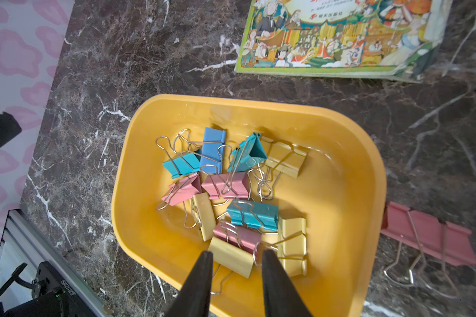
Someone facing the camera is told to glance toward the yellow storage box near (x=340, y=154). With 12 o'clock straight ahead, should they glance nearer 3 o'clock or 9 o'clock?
9 o'clock
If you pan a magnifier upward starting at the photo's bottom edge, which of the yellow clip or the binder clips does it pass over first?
the yellow clip
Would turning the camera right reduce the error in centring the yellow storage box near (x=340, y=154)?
yes
